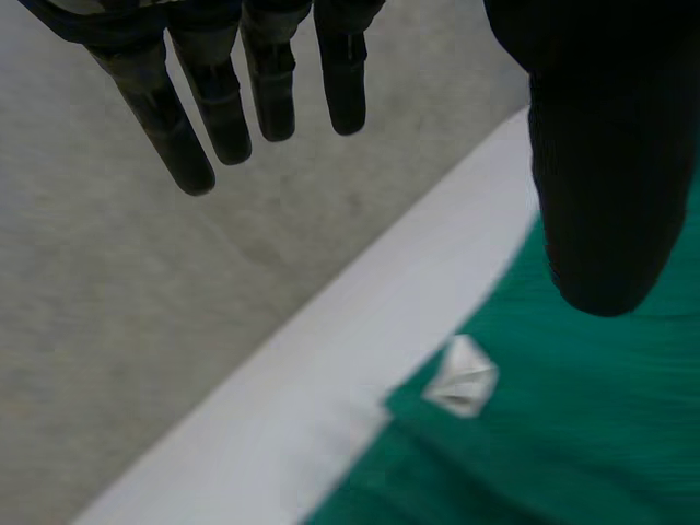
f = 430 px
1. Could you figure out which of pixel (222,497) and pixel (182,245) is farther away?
Pixel (182,245) is further away.
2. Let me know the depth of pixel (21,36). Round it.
It's roughly 0.51 m from the lens.
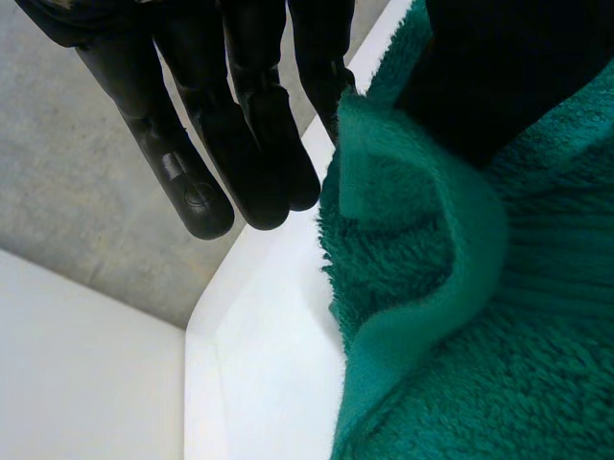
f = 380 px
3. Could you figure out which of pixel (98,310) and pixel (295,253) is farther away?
Pixel (98,310) is further away.
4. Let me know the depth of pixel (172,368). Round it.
It's roughly 0.43 m from the lens.
